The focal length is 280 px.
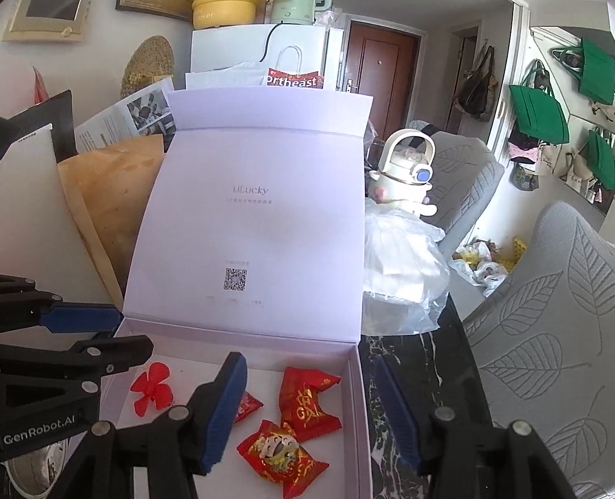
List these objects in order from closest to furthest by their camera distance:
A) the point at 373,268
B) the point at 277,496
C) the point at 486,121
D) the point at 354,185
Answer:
1. the point at 277,496
2. the point at 373,268
3. the point at 354,185
4. the point at 486,121

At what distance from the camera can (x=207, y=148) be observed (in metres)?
0.283

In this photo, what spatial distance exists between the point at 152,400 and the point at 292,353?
13.7 centimetres

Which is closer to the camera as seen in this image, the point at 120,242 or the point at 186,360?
the point at 186,360

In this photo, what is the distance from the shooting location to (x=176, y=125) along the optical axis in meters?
0.287

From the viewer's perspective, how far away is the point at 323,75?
2.615ft

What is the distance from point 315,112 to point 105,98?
2.029 ft

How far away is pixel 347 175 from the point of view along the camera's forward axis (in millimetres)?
278

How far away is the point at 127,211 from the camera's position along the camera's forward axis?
27.1 cm

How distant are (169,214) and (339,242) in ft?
0.553

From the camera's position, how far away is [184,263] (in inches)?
9.37

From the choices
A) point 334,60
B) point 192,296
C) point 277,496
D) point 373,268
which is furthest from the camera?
point 334,60

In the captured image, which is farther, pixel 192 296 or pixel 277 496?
pixel 192 296

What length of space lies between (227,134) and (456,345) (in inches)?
14.73

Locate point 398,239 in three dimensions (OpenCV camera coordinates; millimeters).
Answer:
(92, -12, 273)

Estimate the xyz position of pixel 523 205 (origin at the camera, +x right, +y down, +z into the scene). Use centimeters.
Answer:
(158.5, -38.9, 160.1)

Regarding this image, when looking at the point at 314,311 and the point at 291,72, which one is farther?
the point at 291,72

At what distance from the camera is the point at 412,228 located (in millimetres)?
294

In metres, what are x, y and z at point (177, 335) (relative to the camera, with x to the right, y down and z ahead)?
(-0.121, 0.077, 0.229)

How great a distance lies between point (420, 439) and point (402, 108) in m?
4.115

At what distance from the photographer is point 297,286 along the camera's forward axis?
0.237 meters

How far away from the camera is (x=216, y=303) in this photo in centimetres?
22.9

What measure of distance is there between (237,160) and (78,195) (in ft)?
0.555
